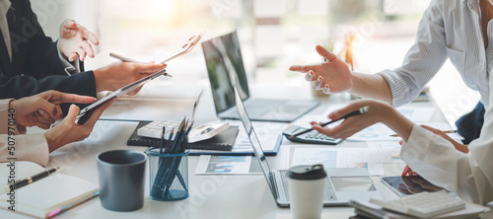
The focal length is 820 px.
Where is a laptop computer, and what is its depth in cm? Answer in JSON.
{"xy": [335, 176], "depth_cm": 172.5}
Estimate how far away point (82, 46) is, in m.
2.16
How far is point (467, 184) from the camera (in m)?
1.59
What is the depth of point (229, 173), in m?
1.77
